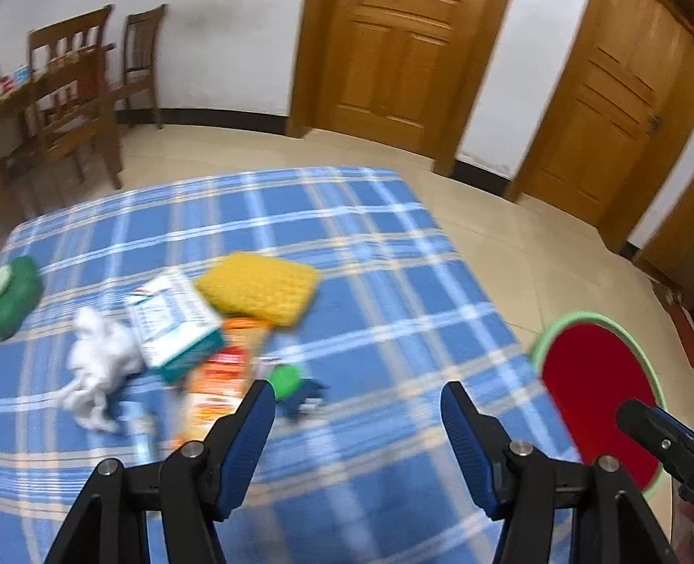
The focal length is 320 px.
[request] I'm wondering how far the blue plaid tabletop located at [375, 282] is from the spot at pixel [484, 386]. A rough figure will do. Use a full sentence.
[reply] The blue plaid tabletop located at [375, 282] lies at a distance from the spot at pixel [484, 386] of about 123 millimeters.
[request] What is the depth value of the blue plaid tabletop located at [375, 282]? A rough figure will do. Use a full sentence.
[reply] Judging by eye, the blue plaid tabletop located at [375, 282] is 267 millimeters from the camera.
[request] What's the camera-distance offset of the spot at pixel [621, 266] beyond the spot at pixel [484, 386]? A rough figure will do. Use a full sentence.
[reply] The spot at pixel [621, 266] is more remote from the camera than the spot at pixel [484, 386] by 1316 millimeters.
